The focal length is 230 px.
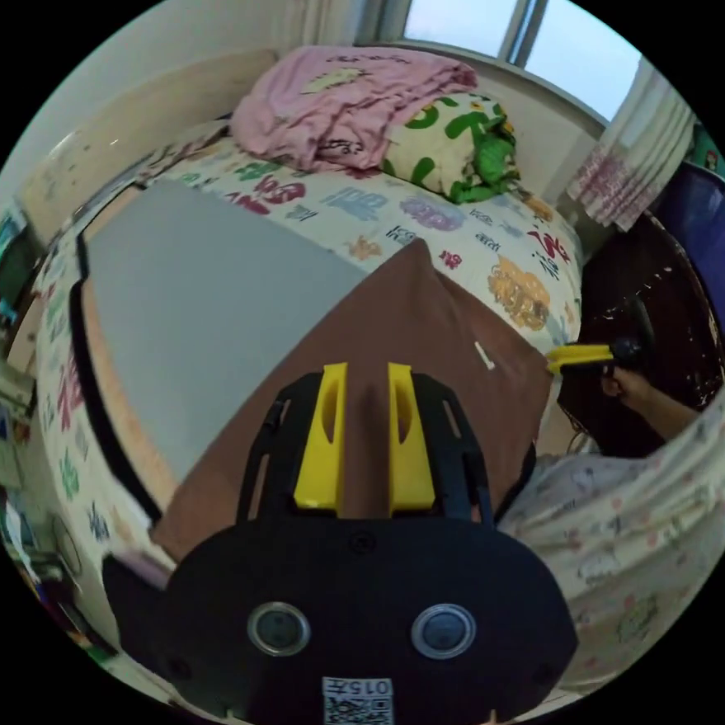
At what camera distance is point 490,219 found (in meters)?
0.77

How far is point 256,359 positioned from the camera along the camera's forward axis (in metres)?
0.44

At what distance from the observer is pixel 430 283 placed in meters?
0.54

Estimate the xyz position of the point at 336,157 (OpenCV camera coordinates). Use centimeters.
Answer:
(-11.2, -85.0, 73.9)

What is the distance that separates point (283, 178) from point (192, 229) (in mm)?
414

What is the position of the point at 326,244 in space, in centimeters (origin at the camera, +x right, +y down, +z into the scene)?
(-10.0, -32.2, 58.4)

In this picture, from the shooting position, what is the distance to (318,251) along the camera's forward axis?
1.840ft

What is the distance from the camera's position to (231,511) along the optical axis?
332 millimetres

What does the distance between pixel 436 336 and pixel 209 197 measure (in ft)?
3.33

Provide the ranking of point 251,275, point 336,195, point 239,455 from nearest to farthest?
point 239,455 → point 251,275 → point 336,195

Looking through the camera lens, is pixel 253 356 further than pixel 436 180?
No

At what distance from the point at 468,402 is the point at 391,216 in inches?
24.44

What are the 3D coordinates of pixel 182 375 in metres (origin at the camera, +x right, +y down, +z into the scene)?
(-0.387, 0.029, 0.413)

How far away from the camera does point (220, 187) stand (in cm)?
70.9

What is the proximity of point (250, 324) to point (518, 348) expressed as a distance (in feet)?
2.13

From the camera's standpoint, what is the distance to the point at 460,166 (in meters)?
0.66

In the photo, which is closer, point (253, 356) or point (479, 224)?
point (253, 356)

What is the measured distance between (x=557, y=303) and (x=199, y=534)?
1.19 m

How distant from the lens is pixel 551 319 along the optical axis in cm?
59.6

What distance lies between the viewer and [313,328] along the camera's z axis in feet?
1.48

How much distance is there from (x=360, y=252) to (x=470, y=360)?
39.4cm

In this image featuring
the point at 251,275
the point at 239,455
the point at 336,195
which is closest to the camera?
the point at 239,455

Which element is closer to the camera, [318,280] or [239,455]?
[239,455]
